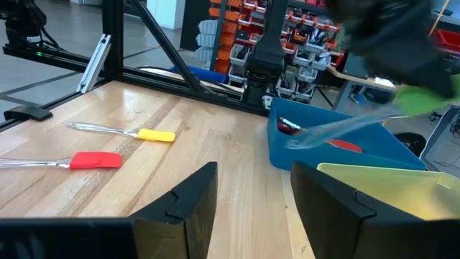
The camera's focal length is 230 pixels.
Tool tip moves 0.16 m along its heading. Still short of the yellow bin near (420, 191) afterwards?
1. Yes 2. No
Answer: 1
Is the yellow bin near (420, 191) left or right of the robot hand?
1. left 2. right
Answer: 2
Estimate the vertical offset, in the end effector's frame, from the end-effector axis to the yellow bin near (420, 191).
1. 0.161 m up 2. 0.161 m down
Answer: 2
